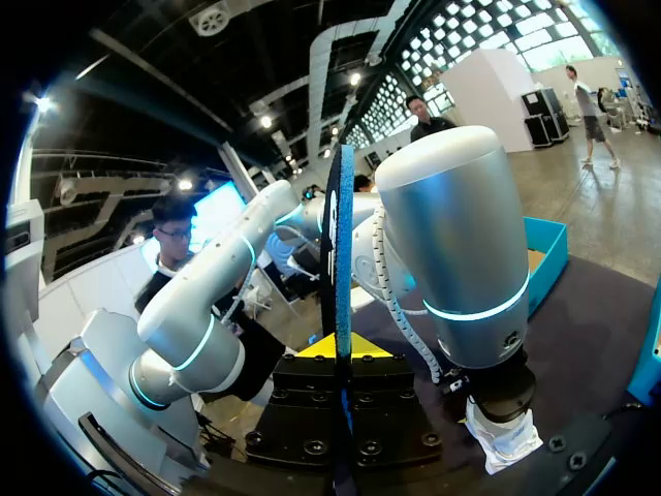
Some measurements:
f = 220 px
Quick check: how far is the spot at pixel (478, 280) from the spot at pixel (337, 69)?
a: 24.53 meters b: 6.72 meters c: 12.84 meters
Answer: b
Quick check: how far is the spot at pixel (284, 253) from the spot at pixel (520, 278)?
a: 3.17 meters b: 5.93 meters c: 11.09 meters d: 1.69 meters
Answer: a
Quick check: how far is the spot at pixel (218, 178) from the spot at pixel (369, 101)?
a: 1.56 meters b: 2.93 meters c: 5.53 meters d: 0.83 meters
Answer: c
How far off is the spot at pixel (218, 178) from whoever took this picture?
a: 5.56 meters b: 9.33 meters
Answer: a
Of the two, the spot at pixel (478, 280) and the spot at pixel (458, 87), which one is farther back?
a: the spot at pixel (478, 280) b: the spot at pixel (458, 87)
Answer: b
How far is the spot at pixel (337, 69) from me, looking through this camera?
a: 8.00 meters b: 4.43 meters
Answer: b
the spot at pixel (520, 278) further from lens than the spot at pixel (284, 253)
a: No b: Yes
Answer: a
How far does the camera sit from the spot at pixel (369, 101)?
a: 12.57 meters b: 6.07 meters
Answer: b
